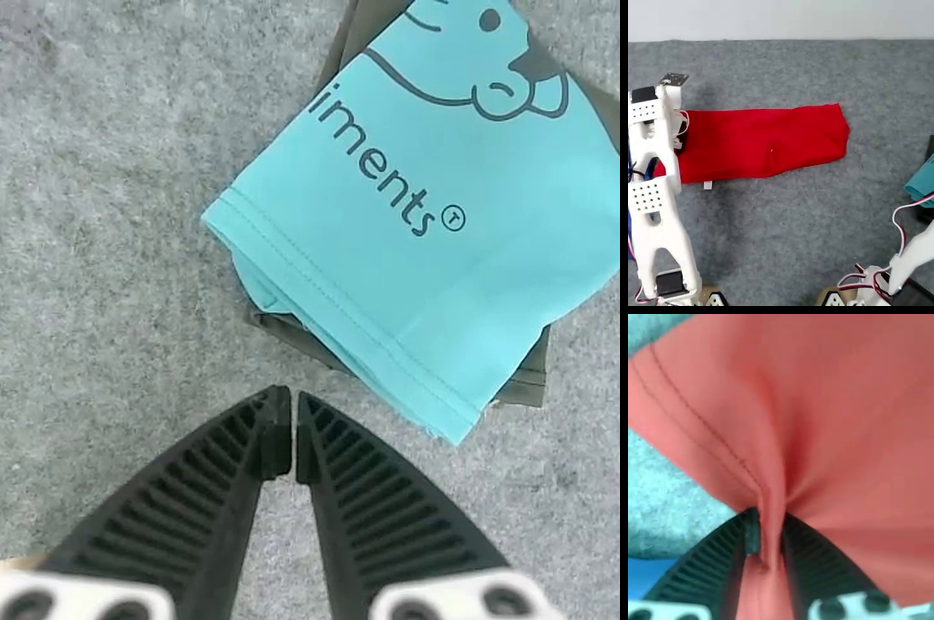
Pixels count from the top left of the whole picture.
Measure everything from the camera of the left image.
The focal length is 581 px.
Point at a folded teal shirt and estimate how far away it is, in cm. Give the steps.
Pixel: (451, 180)
Endpoints: (321, 92), (550, 321)
Span in pixels = √((550 − 321)² + (321 − 92)²) = 324 px
Real span ≈ 13.8 cm
Distance from the camera = focal length × real span ÷ span in pixels = 581 × 13.8 ÷ 324 = 24.7 cm
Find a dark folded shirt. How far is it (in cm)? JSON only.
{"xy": [531, 377], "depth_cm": 28.8}
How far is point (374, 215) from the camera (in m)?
0.24
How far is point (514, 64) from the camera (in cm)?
25.8
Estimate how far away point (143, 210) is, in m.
0.26
